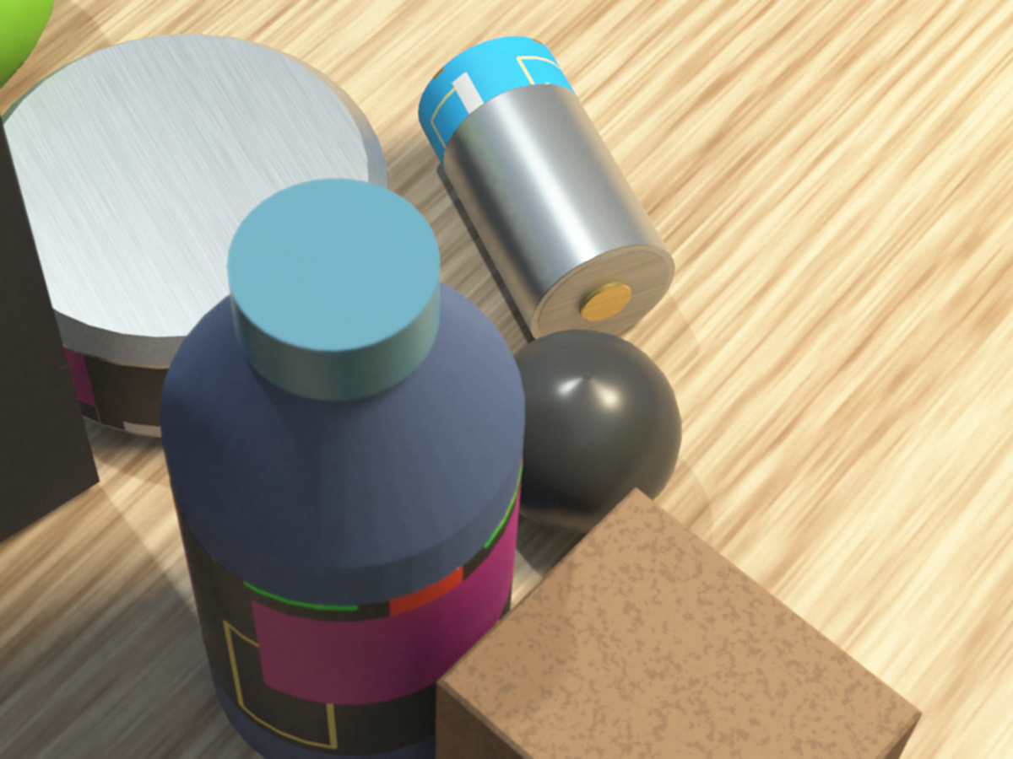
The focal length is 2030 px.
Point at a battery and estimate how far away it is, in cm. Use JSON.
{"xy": [544, 190], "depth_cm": 41.4}
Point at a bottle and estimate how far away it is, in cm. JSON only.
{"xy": [342, 475], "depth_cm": 29.7}
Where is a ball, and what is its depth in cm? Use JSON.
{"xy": [593, 427], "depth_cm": 37.7}
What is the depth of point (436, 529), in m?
0.305
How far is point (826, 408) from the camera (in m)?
0.426
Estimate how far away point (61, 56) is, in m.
0.471
